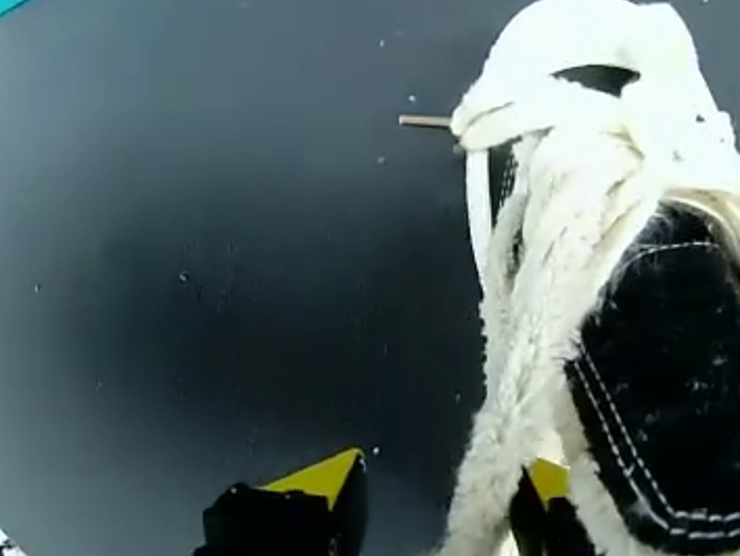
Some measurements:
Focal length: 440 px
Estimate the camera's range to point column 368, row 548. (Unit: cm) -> About 16.3 centimeters.
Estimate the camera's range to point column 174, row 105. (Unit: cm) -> About 19.9 centimeters.
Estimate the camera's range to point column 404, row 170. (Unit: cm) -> About 16.9 centimeters.
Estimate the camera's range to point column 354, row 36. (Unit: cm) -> About 17.9 centimeters.
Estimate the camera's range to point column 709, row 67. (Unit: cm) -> About 14.1 centimeters.
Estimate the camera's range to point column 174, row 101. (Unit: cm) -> About 20.0 centimeters.
